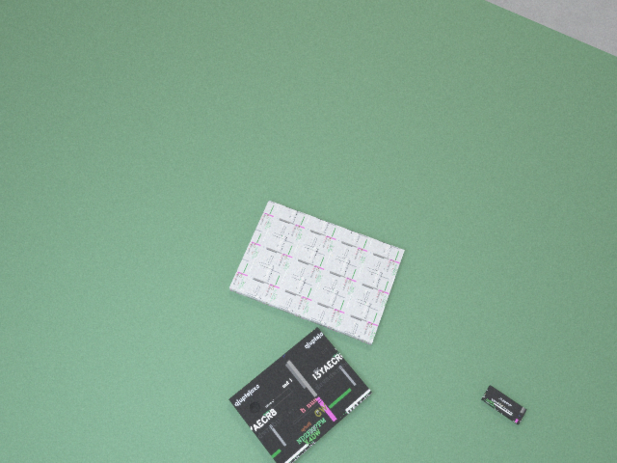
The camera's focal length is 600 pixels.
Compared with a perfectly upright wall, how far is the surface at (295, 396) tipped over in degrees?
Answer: Roughly 90°.
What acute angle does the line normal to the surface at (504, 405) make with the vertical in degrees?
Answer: Roughly 1°.
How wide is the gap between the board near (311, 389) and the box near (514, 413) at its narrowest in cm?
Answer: Roughly 15.4 centimeters.
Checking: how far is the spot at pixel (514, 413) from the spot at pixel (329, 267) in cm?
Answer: Roughly 32.8 centimeters.
